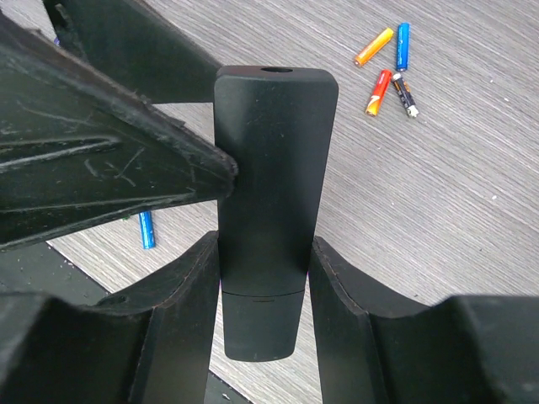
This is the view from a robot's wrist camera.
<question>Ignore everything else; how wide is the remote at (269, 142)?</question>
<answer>Roughly 37 mm.</answer>
